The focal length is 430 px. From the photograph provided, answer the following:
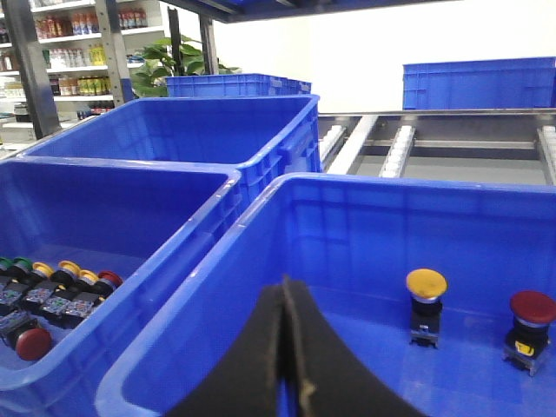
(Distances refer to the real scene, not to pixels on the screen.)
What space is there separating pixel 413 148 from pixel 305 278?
65.3 cm

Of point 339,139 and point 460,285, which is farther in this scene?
point 339,139

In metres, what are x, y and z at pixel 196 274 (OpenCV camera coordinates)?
(-0.065, 0.062, 0.354)

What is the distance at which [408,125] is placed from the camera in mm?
1095

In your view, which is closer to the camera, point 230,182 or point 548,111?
point 230,182

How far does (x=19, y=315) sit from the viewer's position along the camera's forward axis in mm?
546

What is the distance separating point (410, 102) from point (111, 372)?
137.1 centimetres

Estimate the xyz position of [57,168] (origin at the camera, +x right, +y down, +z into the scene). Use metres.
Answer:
(-0.320, -0.045, 0.633)

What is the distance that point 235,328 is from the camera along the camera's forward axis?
401 mm

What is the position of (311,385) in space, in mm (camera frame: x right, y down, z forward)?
(6, 30, 69)

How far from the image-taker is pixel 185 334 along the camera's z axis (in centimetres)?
32.6

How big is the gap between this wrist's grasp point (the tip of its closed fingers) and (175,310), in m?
0.22

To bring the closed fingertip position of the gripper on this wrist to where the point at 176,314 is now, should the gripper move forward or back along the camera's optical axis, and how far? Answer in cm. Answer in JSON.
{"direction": "forward", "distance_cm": 19.8}

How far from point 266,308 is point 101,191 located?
584 millimetres

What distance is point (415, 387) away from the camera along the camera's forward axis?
421mm

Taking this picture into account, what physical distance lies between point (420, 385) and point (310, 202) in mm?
218

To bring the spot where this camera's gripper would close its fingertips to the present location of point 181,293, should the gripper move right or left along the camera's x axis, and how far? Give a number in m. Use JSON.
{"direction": "left", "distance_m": 0.076}

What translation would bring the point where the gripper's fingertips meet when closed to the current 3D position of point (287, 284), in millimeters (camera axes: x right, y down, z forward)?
(0, -9, -3)

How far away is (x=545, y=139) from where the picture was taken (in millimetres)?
933

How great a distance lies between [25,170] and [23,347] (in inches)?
11.15

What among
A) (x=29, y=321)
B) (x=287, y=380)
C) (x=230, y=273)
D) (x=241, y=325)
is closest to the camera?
(x=287, y=380)

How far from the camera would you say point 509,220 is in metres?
0.42

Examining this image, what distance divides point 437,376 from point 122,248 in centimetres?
47.7

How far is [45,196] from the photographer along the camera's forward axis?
677mm

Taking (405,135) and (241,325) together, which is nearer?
(241,325)

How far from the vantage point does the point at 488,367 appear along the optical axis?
0.43m

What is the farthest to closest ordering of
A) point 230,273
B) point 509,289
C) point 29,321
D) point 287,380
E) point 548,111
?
point 548,111 → point 29,321 → point 509,289 → point 230,273 → point 287,380
